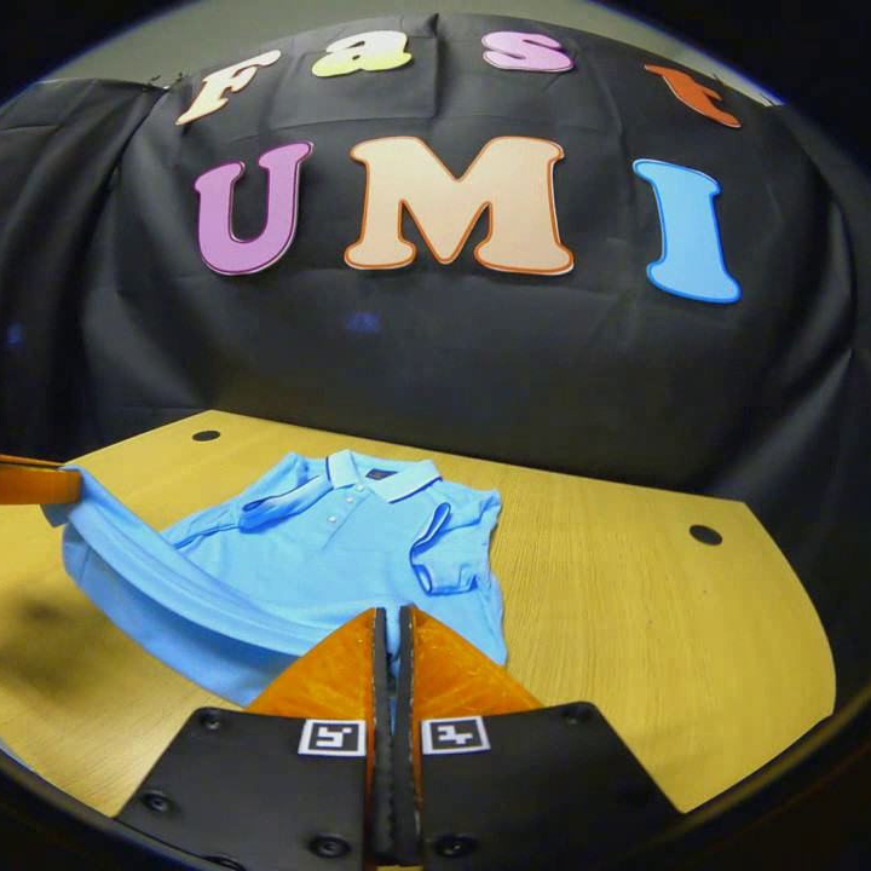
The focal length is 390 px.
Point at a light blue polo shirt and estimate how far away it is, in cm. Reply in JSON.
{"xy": [349, 536], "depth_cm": 40.8}
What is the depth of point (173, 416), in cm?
81.9
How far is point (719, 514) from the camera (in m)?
0.438
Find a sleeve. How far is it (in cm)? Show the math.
Location: (450, 552)
Endpoints: (415, 543), (489, 543)
Size in the image = 489 - 415 = 74 px
Physical size ≈ 7.6 cm
Distance = focal length × physical size / size in the image = 390 × 7.6 / 74 = 40.1 cm
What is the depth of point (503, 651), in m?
0.255
